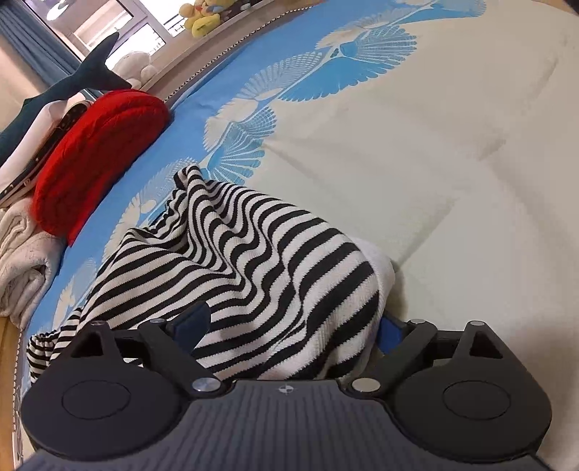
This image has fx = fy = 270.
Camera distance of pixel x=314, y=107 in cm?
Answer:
Around 32.5 cm.
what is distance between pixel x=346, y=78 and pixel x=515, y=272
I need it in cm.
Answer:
It's about 33.2 cm.
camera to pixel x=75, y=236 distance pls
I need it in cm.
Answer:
That's 73.1 cm.
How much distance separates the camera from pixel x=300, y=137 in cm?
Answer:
That's 30.1 cm.
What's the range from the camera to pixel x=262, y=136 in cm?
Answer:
That's 35.5 cm.
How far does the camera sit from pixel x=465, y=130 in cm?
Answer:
Depth: 18.4 cm.
